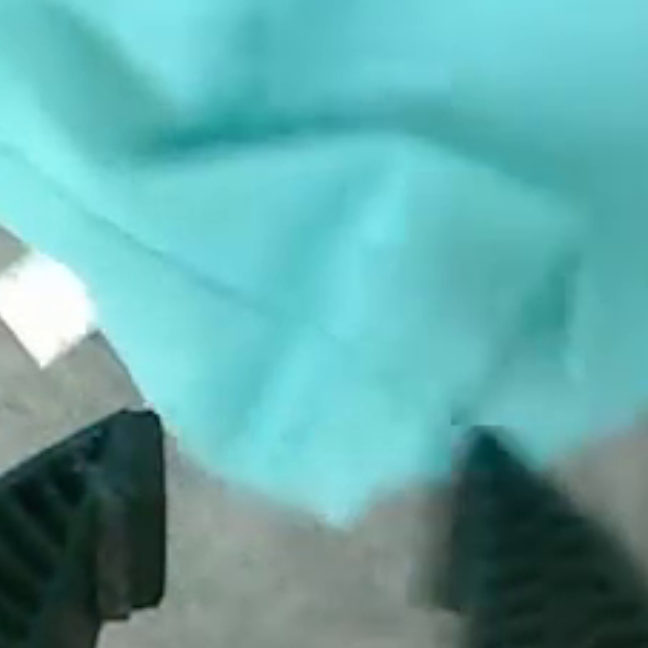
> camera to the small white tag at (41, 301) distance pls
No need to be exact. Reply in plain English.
Maybe 225 millimeters.
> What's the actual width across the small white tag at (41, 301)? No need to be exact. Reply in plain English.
I'd say 15 millimeters.
